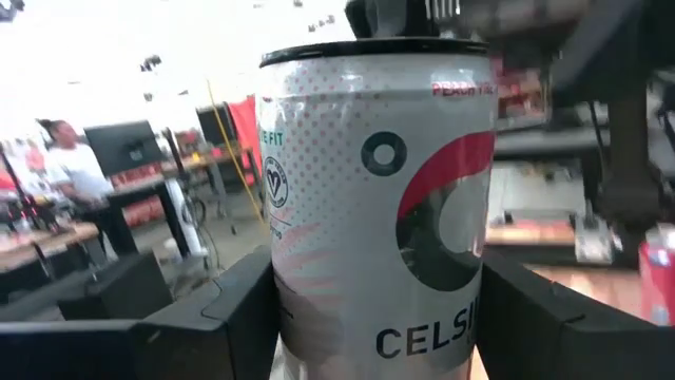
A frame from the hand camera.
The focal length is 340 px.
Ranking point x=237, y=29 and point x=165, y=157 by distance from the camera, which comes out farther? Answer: Point x=237, y=29, it's more distant.
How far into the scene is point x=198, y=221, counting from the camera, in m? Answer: About 3.53 m.
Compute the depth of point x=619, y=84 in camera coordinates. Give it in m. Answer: That's 0.10 m.
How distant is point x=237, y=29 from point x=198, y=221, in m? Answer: Roughly 2.44 m in a straight line.
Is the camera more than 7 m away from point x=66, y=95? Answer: No.
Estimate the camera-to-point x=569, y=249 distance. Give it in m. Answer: The camera is 0.63 m from point x=569, y=249.
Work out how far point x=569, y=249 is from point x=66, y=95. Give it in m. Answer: Estimated: 4.67 m.
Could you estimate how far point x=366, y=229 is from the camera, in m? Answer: 0.06 m from the camera.
